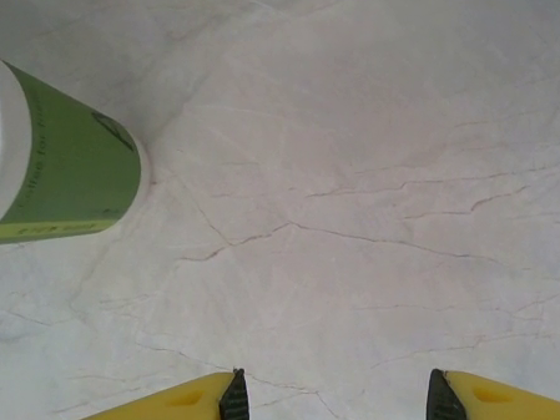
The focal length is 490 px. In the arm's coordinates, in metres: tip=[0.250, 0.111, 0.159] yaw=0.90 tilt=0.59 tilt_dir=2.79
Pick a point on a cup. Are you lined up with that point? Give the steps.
Cup: pixel (54, 167)
Where the gripper would land: (398, 314)
Offset right in the image ≈ -0.129 m
Offset up in the image ≈ 0.064 m
Image right, in the arm's axes = (cos(yaw), sin(yaw)) = (cos(0.90), sin(0.90)) = (0.622, 0.783)
Image up, in the arm's axes = (-sin(yaw), cos(yaw)) = (-0.783, 0.622)
Move = offset right × image right + offset up × image up = -0.129 × (0.622, 0.783) + 0.064 × (-0.783, 0.622) = (-0.130, -0.061) m
Goal = tip + move = (0.250, 0.111) + (-0.130, -0.061) = (0.120, 0.050) m
Distance to move = √((-0.130)² + (-0.061)²) = 0.144 m
Lined up (within 0.02 m)? 0.144 ≥ 0.02, so no
